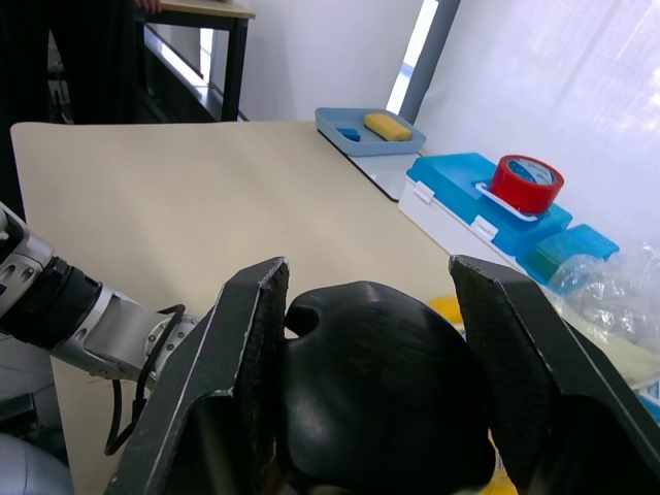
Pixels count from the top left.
Operator: Estimate the distance from the camera to the black handle at (377, 382). Tell me briefly.
Robot: Close to 6.9 cm.
Operator: What's the camera depth reading for point (520, 344)? Tell me briefly.
Robot: Looks like 6.5 cm.
Operator: I'd like to know which is nearer the camera: point (330, 328) or point (358, 195). Tell me briefly.
Robot: Closer: point (330, 328)
Operator: depth check: point (614, 42) beyond point (456, 185)? True or false?
Robot: True
Operator: Give me the range from the camera to point (443, 85). Tell me briefly.
Robot: 108.8 cm from the camera.
Operator: Guess how far point (342, 291) is from the lens. Tell me briefly.
Robot: Somewhere near 8.4 cm.
Operator: So how far is the black handle at (377, 382) from point (342, 291)? Tell me briefly.
Robot: Straight line: 2.1 cm.
